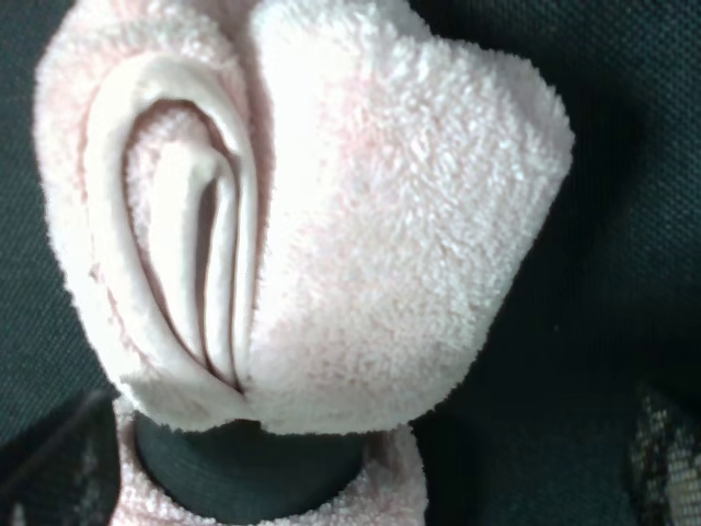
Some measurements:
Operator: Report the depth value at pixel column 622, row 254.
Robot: 171 millimetres.
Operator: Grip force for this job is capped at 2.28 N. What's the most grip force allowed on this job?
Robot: 2.28 N
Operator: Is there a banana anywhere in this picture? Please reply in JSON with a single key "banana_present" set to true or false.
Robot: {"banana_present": false}
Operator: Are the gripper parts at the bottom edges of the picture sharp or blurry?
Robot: Blurry
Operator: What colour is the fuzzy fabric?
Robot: Pale pink
